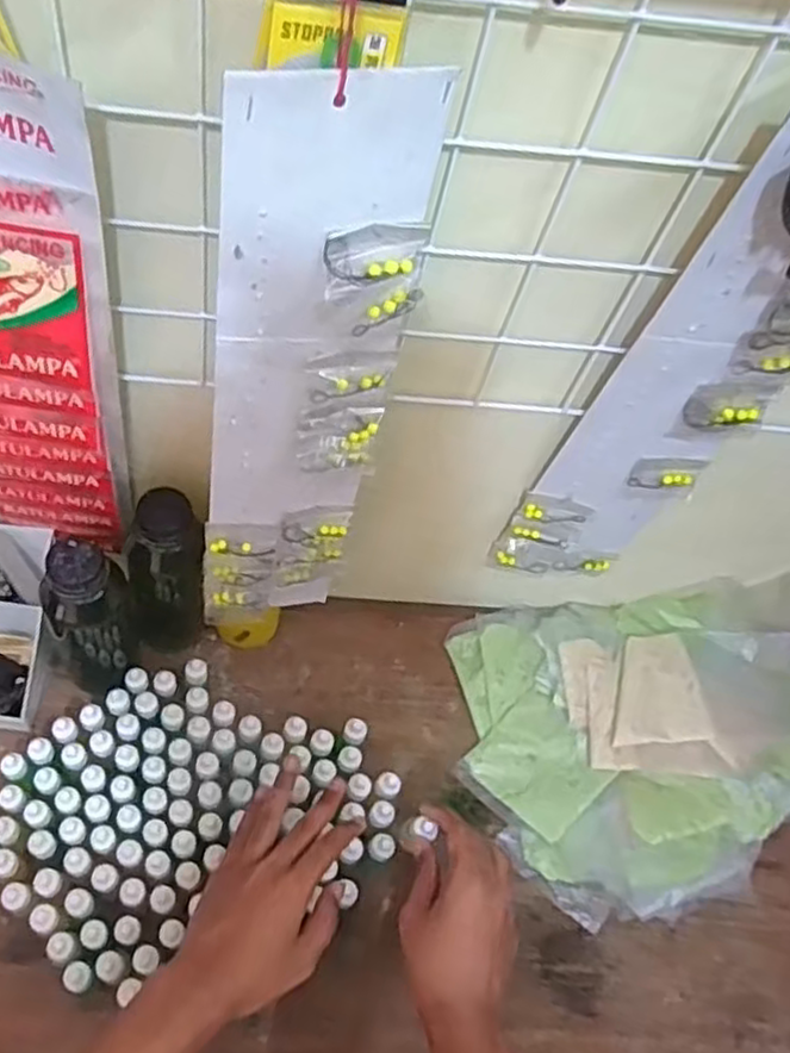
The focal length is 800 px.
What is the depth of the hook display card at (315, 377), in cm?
47.4
